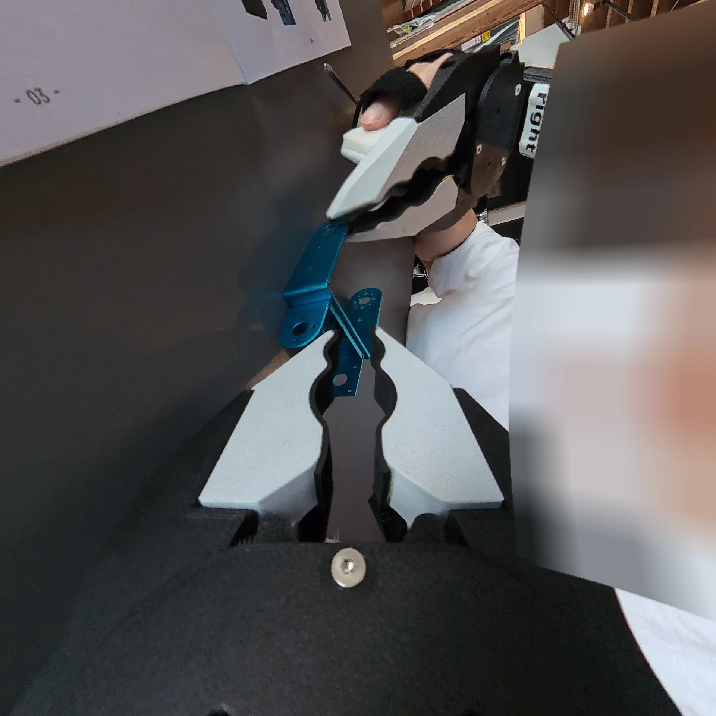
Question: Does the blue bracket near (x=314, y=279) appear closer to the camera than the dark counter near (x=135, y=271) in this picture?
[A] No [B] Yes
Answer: [A]

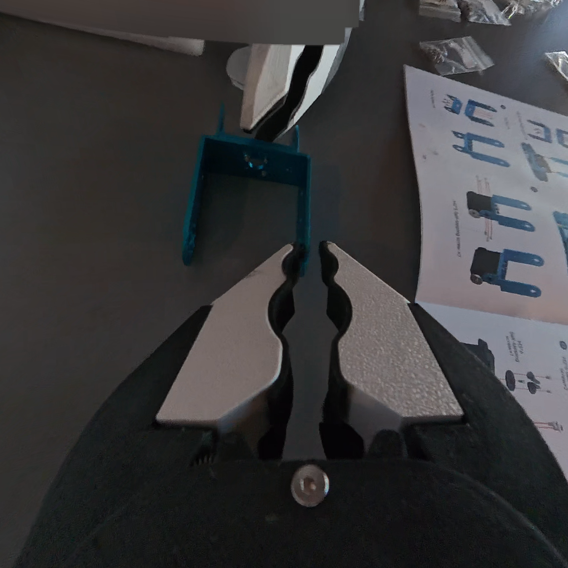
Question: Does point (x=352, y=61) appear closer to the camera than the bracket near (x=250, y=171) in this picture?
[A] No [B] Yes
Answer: [A]

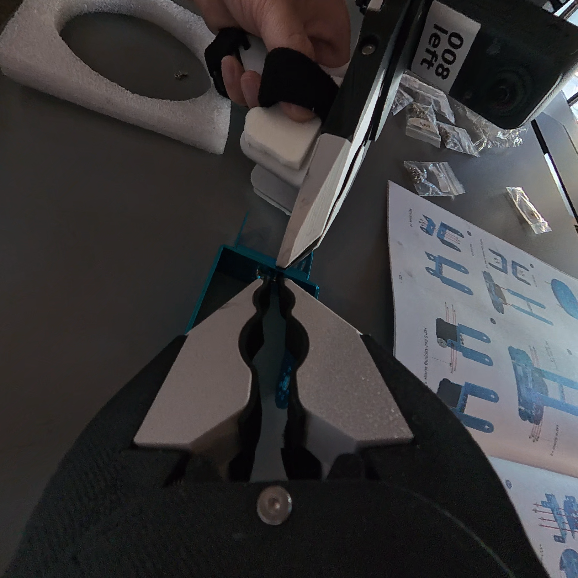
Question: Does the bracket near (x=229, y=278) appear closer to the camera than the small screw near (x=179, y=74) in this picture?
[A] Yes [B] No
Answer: [A]

